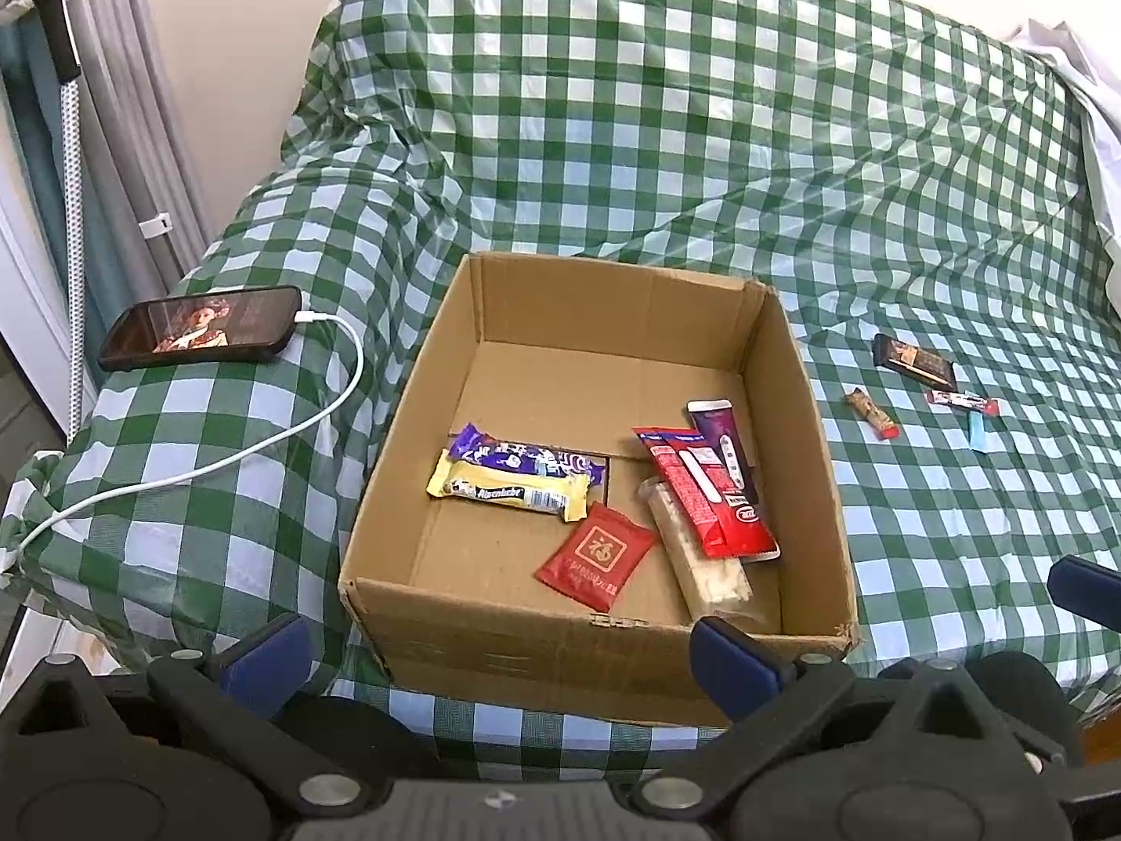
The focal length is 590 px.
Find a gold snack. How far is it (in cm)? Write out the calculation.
Position in the image: (553, 494)
Endpoints: (432, 475), (586, 499)
Span in pixels = sqrt((586 - 432)^2 + (499 - 475)^2) = 156 px
Actual span: about 11.7 cm
Depth = focal length * actual span / span in pixels = 590 * 11.7 / 156 = 44.2 cm
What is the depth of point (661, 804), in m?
0.057
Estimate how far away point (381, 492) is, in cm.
34.3
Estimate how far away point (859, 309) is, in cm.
61.9
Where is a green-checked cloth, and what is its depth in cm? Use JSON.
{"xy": [840, 144], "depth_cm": 59.1}
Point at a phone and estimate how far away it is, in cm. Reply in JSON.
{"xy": [244, 324], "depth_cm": 37.6}
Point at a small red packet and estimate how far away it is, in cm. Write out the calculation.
Position in the image: (605, 548)
Endpoints: (569, 538), (628, 577)
Span in pixels = sqrt((628 - 569)^2 + (577 - 538)^2) = 71 px
Actual span: about 5.0 cm
Depth = focal length * actual span / span in pixels = 590 * 5.0 / 71 = 41.5 cm
